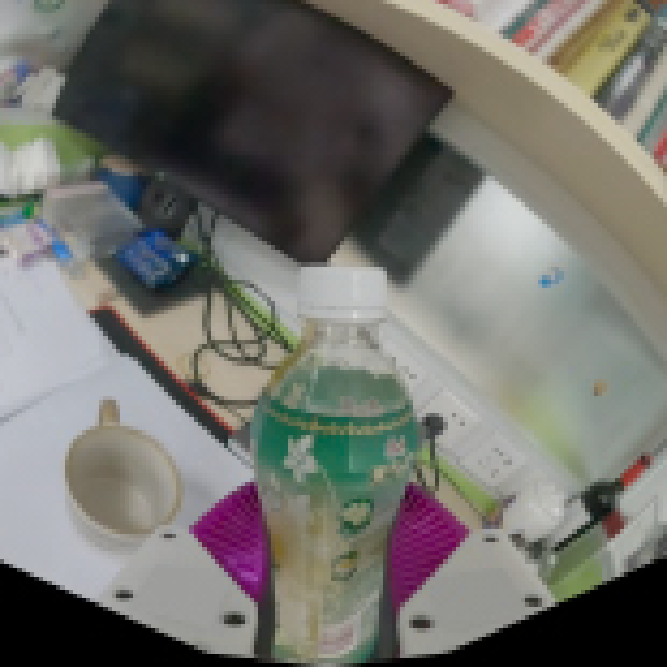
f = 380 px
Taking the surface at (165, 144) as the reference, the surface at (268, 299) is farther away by 16 centimetres.
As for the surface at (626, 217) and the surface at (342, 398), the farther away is the surface at (626, 217).
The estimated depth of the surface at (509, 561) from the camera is 8 centimetres.
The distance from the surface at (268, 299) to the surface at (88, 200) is 34 centimetres.
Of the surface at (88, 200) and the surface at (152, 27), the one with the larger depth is the surface at (88, 200).
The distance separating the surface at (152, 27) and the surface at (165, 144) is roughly 20 centimetres.
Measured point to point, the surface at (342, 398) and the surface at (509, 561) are 7 centimetres apart.
